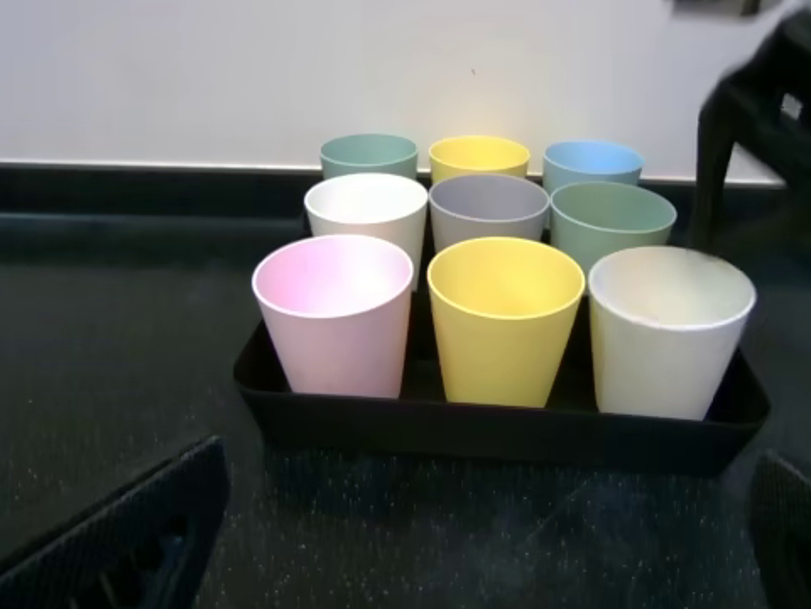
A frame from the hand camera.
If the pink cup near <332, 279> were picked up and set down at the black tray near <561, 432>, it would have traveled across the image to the right.
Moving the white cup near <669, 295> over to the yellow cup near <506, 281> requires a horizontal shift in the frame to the left.
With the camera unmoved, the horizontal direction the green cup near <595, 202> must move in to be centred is left.
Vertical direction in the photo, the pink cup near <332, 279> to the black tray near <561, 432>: down.
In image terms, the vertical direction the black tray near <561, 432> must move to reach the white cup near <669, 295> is up.
